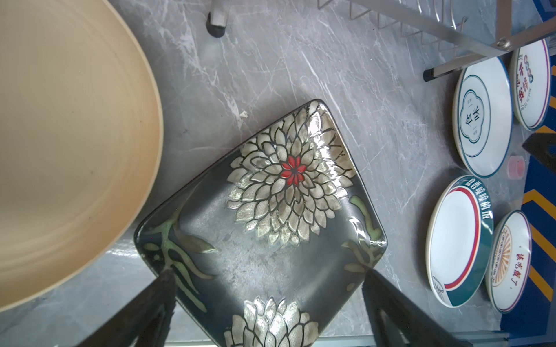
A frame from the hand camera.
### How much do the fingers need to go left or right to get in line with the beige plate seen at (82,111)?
131 mm to the left.

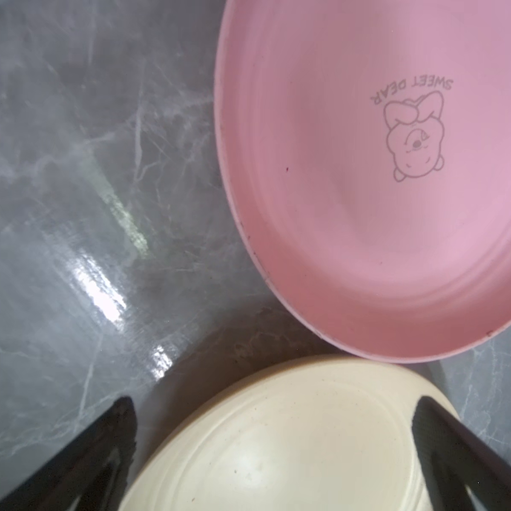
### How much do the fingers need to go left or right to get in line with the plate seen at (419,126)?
73 mm to the right.

